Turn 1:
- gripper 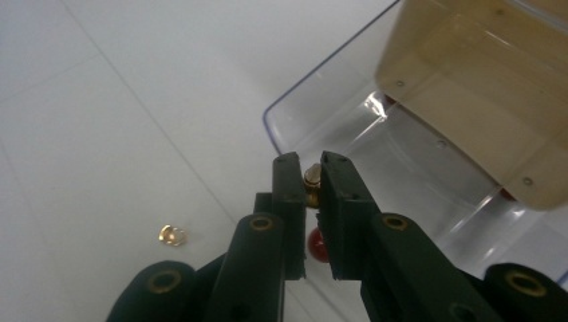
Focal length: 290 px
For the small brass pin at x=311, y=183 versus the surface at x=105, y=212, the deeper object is the surface at x=105, y=212.
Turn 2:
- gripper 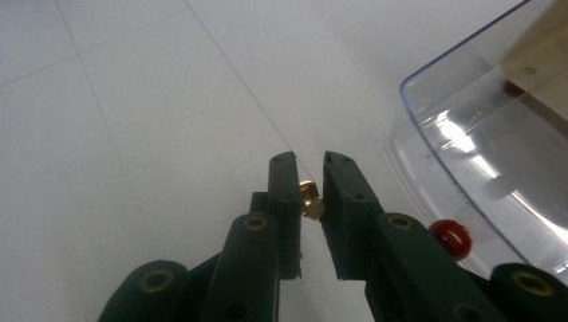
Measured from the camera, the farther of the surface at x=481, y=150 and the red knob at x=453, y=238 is the surface at x=481, y=150.
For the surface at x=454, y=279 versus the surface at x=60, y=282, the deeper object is the surface at x=60, y=282.
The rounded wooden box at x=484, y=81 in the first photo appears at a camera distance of 0.196 m.
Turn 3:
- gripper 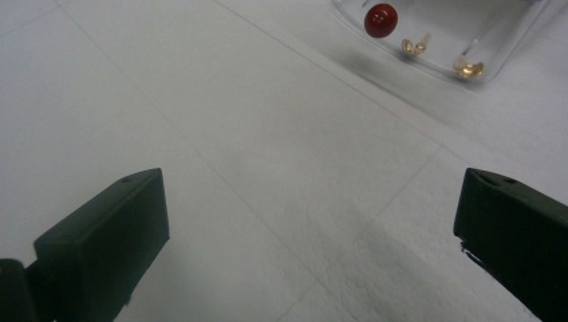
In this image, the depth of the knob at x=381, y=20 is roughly 0.152 m.
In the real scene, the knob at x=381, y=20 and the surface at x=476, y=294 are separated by 0.135 m, point to point.
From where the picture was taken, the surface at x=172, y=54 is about 0.203 m away.
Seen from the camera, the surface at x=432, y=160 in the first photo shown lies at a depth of 0.191 m.
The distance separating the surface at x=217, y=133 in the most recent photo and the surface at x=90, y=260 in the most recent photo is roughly 0.115 m.
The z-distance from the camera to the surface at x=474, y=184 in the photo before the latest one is 0.161 m.
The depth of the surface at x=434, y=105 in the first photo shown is 0.187 m.
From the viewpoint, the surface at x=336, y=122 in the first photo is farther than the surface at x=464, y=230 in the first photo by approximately 0.036 m.
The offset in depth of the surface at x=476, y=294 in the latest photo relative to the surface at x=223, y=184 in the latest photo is -0.034 m.
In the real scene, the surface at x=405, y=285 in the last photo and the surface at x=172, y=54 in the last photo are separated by 0.198 m, point to point.
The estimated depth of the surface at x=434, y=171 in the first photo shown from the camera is 0.187 m.
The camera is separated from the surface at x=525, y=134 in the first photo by 0.175 m.
